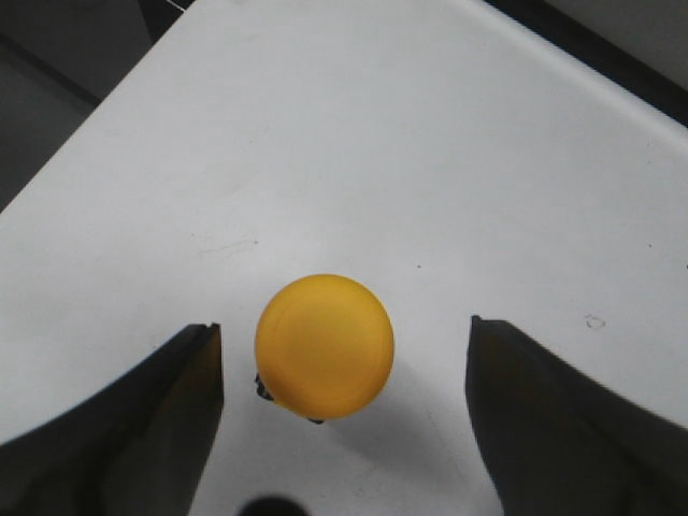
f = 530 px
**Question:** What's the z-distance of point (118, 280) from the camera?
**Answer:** Roughly 21.2cm from the viewpoint.

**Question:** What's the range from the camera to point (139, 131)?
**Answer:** Close to 23.0cm.

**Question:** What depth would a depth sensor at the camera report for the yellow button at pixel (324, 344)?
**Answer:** Roughly 14.3cm.

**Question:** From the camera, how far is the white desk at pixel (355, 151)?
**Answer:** Somewhere near 24.2cm.

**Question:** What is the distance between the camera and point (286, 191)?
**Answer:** About 23.2cm.

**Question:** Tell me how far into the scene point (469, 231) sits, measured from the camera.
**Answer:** It's roughly 23.8cm from the lens.

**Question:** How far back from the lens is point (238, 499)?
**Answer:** Roughly 19.6cm from the viewpoint.

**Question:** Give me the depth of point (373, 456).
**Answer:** I'd estimate 20.7cm.

